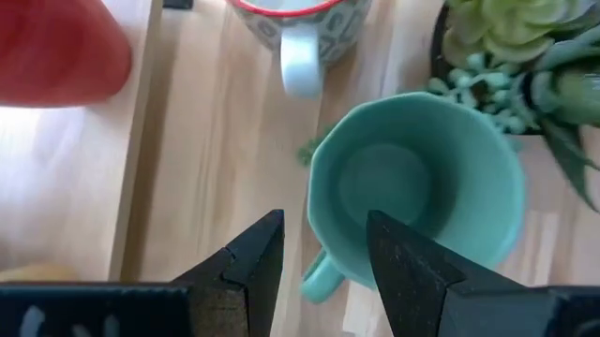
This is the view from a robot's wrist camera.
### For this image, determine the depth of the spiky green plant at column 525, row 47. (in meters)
0.139 m

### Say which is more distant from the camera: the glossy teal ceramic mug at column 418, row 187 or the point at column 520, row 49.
the glossy teal ceramic mug at column 418, row 187

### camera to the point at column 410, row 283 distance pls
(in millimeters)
75 mm

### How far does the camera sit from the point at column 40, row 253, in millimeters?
209 mm

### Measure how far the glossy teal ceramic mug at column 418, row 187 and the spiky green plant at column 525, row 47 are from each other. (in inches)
4.1 in

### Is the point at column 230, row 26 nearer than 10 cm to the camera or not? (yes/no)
no

